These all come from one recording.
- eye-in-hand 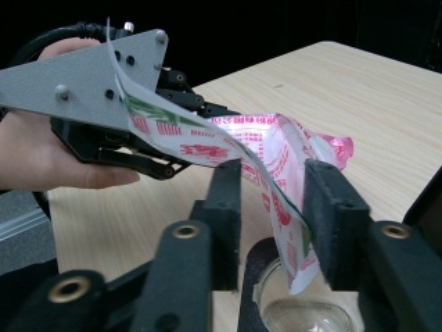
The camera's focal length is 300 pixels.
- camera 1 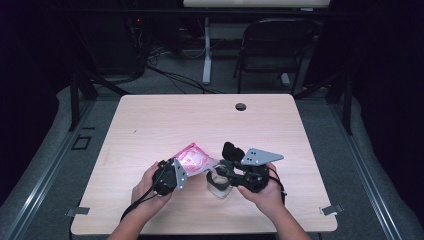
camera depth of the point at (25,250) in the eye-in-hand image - 4.1 ft
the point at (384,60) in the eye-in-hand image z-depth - 1.7 ft
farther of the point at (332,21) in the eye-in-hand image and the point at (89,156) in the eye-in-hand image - the point at (332,21) in the eye-in-hand image
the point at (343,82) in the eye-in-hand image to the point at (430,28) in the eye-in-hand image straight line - 3.8 ft
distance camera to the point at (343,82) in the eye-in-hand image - 1.6 ft
